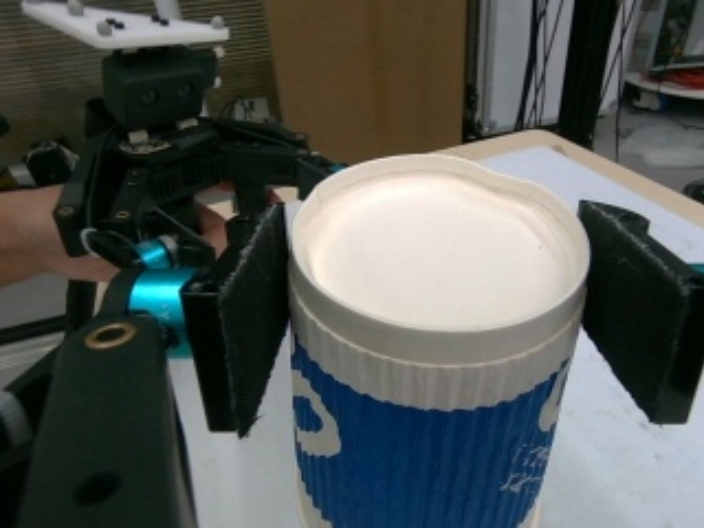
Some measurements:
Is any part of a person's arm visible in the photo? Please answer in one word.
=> Yes
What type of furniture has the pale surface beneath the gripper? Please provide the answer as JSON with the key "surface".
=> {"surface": "table"}
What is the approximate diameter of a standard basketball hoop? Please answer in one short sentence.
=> A standard basketball hoop is approximately 46 centimetres (18 inches) in diameter.
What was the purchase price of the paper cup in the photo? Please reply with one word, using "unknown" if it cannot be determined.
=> Unknown
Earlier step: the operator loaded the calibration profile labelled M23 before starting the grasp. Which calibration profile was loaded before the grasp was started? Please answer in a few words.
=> Calibration profile M23
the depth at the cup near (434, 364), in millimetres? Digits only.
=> 74
